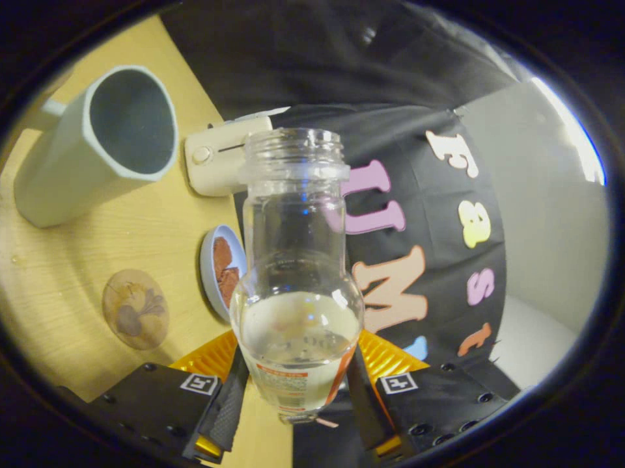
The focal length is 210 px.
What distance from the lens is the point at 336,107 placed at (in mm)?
877

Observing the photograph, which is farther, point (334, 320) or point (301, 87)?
point (301, 87)

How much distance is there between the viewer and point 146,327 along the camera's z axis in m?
0.144

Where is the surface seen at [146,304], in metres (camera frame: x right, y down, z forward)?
(-0.170, 0.082, 0.159)

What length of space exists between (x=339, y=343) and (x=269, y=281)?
4.2cm

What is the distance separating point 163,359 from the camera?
0.144 meters

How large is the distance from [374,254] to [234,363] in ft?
2.515

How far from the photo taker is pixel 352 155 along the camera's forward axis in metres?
0.875

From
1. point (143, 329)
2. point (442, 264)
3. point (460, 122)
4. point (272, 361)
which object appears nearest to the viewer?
point (272, 361)

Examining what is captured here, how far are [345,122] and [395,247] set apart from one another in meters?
0.703

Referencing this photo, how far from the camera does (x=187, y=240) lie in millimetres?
295

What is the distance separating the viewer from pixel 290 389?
0.080 m

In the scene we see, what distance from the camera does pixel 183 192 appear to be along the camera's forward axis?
31.7 centimetres

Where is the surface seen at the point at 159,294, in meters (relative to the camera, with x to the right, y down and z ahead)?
(-0.174, 0.078, 0.188)

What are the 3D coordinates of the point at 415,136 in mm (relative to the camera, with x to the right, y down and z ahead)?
(562, -610, 954)

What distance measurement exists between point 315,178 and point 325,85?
0.964 metres

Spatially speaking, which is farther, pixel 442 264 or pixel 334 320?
pixel 442 264

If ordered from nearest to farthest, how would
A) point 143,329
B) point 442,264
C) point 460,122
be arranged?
point 143,329, point 442,264, point 460,122

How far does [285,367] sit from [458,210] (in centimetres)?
113.4

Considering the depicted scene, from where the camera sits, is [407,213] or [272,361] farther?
[407,213]

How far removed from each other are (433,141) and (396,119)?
0.252 metres

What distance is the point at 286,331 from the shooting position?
0.076m

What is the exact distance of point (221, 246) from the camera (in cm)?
37.7
